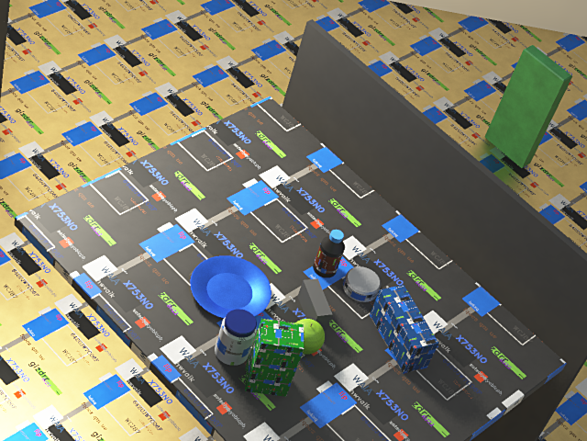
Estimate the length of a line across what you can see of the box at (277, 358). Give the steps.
Physical size ~ 10.0 cm
Edge pixels: (251, 350), (297, 365)
Size in pixels = sqrt((297 - 251)**2 + (365 - 350)**2) = 48 px
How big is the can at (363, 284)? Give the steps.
Physical size ~ 8.5 cm
Edge pixels: (344, 277), (378, 291)
Size in pixels = sqrt((378 - 344)**2 + (291 - 277)**2) = 37 px
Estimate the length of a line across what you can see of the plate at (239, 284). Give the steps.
Physical size ~ 18.2 cm
Edge pixels: (191, 288), (269, 283)
Size in pixels = sqrt((269 - 191)**2 + (288 - 283)**2) = 78 px
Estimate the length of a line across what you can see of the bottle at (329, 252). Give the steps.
Physical size ~ 5.7 cm
Edge pixels: (318, 249), (341, 257)
Size in pixels = sqrt((341 - 318)**2 + (257 - 249)**2) = 24 px
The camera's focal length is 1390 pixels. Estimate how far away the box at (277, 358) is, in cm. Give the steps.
Distance from the camera = focal length * physical size / size in pixels = 1390 * 10.0 / 48 = 289.6 cm
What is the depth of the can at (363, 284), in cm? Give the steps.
Distance from the camera = focal length * physical size / size in pixels = 1390 * 8.5 / 37 = 319.3 cm
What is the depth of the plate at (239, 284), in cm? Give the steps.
Distance from the camera = focal length * physical size / size in pixels = 1390 * 18.2 / 78 = 324.3 cm
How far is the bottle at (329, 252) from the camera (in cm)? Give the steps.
Distance from the camera = focal length * physical size / size in pixels = 1390 * 5.7 / 24 = 330.1 cm
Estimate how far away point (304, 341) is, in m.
3.036
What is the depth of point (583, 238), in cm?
478.6
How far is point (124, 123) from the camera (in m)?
4.664
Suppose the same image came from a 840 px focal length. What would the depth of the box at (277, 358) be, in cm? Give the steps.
Distance from the camera = focal length * physical size / size in pixels = 840 * 10.0 / 48 = 175.0 cm
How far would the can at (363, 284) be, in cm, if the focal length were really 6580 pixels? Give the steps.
Distance from the camera = focal length * physical size / size in pixels = 6580 * 8.5 / 37 = 1511.6 cm
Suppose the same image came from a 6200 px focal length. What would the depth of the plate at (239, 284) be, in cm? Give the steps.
Distance from the camera = focal length * physical size / size in pixels = 6200 * 18.2 / 78 = 1446.7 cm
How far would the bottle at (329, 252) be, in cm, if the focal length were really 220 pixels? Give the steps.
Distance from the camera = focal length * physical size / size in pixels = 220 * 5.7 / 24 = 52.2 cm
